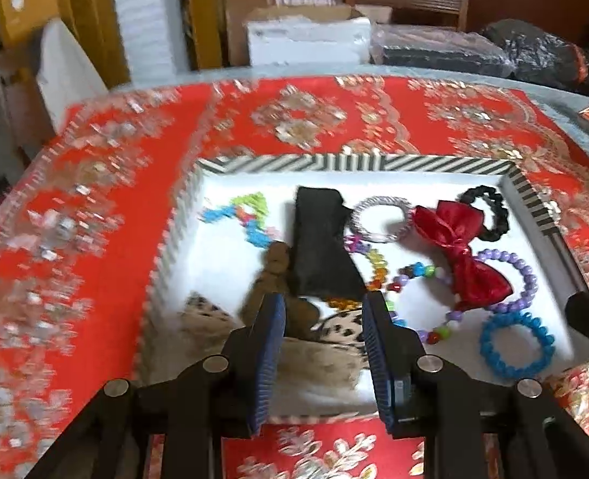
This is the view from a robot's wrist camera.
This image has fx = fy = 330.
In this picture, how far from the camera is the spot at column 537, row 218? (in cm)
25.7 cm.
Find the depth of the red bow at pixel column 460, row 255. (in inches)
9.2 in.
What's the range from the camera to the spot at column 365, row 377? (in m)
0.204 m.
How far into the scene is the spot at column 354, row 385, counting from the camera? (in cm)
19.2 cm.
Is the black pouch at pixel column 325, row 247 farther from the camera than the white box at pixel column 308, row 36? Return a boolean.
False
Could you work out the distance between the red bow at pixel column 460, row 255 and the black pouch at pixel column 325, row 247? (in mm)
107 mm.
